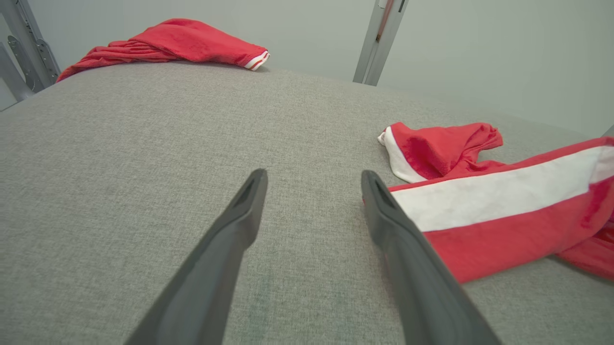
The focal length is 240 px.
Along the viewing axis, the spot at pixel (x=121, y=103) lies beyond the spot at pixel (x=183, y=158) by 5.0 centimeters.
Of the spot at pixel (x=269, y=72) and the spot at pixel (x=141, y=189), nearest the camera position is the spot at pixel (x=141, y=189).
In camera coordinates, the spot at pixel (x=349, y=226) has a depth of 18.6 centimeters.
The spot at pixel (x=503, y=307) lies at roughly 16.2 centimeters from the camera.
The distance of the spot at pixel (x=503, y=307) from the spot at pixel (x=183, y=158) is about 27.8 centimeters.
